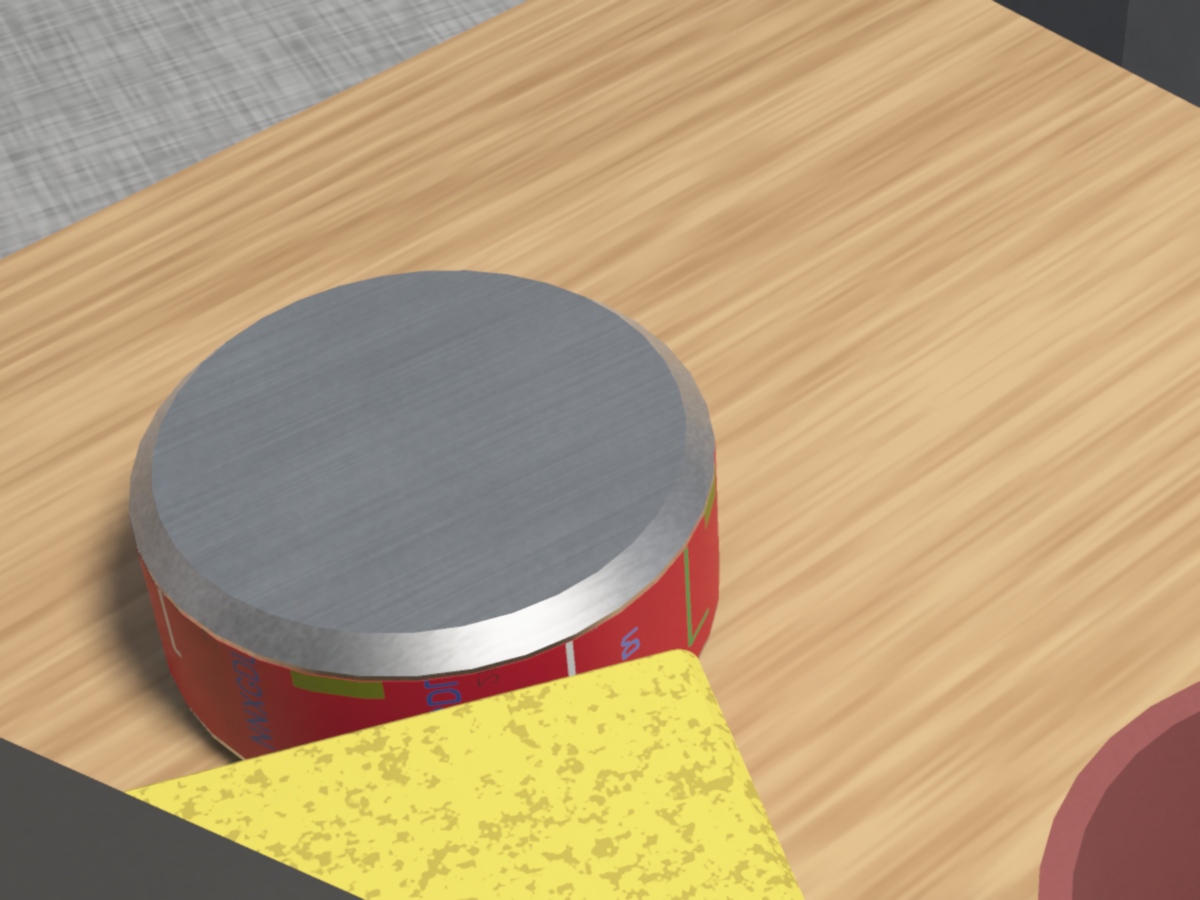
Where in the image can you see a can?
[422, 505]

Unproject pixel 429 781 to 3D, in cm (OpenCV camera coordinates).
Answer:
(-2.1, 4.1, 29.6)

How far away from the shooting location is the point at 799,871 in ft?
1.06

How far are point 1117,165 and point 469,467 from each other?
0.532 feet

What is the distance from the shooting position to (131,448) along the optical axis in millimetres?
395

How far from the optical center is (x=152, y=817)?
0.601ft

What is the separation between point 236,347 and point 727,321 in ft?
0.31

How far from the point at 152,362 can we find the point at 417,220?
58 mm

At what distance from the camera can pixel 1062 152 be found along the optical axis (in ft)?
1.45

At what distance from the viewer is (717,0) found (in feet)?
1.59

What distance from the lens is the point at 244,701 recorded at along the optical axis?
327 mm

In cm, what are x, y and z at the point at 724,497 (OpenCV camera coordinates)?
(2.0, 0.8, 37.8)

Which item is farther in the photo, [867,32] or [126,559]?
[867,32]

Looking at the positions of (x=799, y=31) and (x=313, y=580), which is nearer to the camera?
(x=313, y=580)

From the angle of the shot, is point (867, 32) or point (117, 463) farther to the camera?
point (867, 32)

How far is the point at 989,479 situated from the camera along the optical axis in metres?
0.38

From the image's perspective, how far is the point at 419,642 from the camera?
1.025 feet
